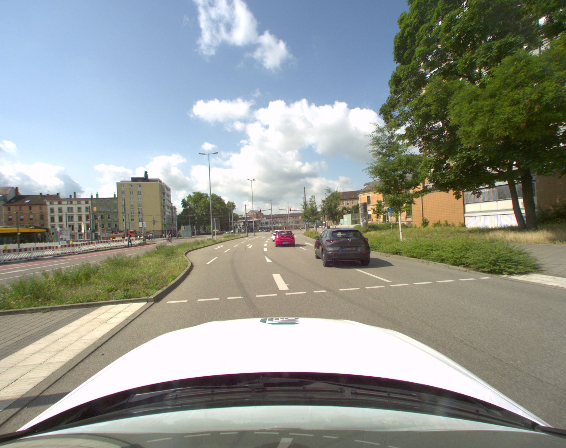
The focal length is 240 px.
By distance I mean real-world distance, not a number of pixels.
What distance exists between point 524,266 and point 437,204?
1024 inches

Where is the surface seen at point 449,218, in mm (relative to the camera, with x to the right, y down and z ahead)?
(19685, -628, 28862)

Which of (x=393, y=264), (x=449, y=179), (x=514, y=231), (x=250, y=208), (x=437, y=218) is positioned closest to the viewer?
(x=393, y=264)

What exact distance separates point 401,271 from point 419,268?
107cm

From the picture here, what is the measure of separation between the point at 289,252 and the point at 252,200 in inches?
1877

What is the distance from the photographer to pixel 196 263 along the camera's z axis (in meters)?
11.1

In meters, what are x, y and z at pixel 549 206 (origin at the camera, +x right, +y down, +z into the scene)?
(23.08, -1.45, 21.30)

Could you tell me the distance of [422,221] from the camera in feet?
104

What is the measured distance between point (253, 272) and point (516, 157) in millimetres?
12778

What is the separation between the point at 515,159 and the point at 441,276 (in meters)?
8.87

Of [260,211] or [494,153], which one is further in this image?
[260,211]

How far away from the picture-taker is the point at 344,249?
8809 mm

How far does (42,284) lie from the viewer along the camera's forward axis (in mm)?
5648

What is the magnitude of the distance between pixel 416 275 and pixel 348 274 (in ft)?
6.45

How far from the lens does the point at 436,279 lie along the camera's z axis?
262 inches

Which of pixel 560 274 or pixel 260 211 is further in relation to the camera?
pixel 260 211

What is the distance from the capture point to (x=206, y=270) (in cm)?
932

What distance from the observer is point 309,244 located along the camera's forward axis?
23.0 meters

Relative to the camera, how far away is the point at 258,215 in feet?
180

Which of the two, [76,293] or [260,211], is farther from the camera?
[260,211]

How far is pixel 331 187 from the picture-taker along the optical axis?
948 inches

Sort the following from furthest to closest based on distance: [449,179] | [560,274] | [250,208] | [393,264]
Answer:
[250,208] → [449,179] → [393,264] → [560,274]

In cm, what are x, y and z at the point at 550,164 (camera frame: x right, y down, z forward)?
(1096, -242, 1013)
